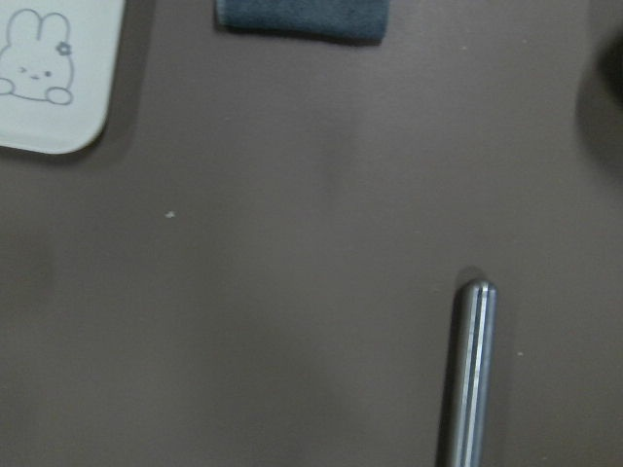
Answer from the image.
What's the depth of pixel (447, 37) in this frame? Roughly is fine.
0.33 metres.
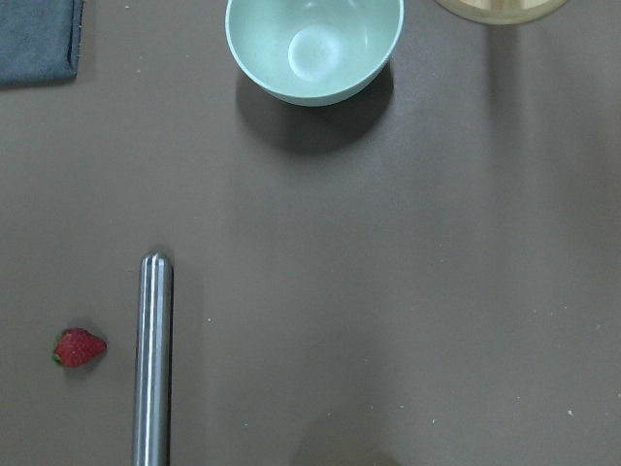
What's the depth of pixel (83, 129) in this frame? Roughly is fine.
0.40 metres.
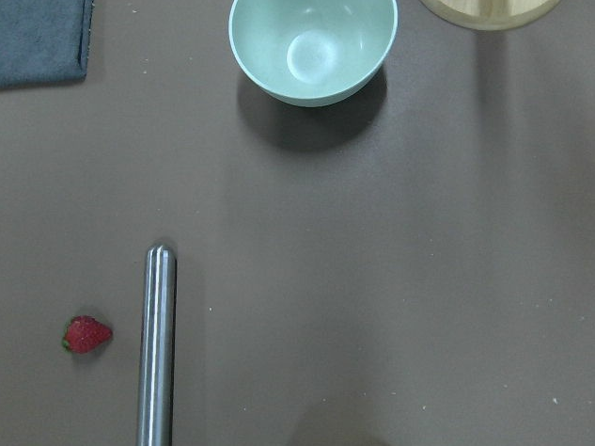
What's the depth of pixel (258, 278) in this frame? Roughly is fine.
0.37 metres.
